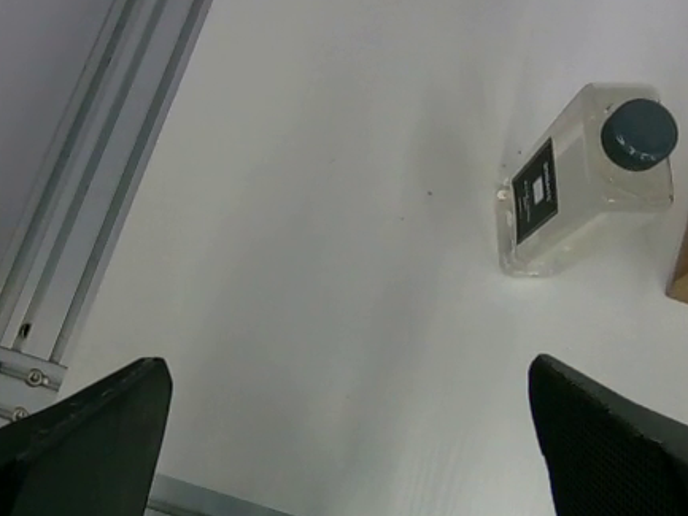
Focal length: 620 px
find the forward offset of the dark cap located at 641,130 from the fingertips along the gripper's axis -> 7.3 inches ahead.
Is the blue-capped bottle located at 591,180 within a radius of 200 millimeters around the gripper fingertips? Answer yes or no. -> No.
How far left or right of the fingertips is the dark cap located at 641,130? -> 5.9 inches to the right, more or less.
